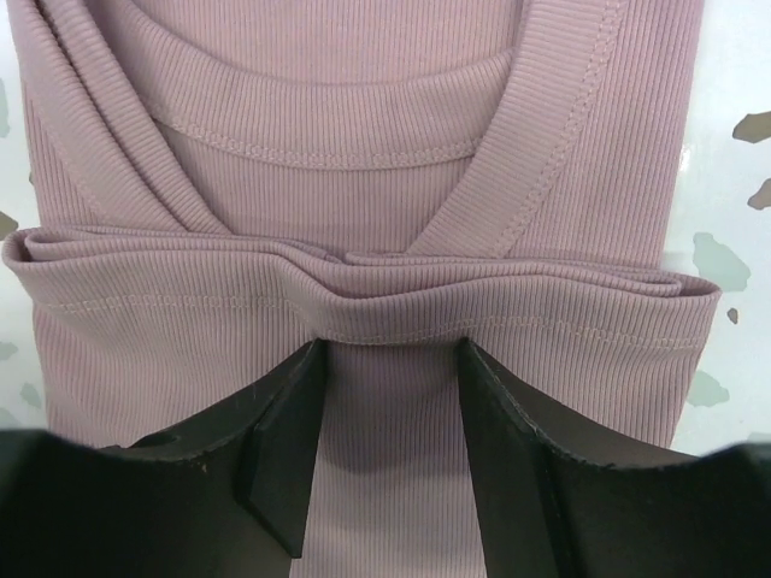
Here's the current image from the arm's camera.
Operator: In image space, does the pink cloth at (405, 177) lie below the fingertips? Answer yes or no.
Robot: No
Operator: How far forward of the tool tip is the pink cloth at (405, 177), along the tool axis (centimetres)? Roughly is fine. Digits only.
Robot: 4
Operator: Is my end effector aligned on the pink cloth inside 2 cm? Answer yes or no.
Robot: No
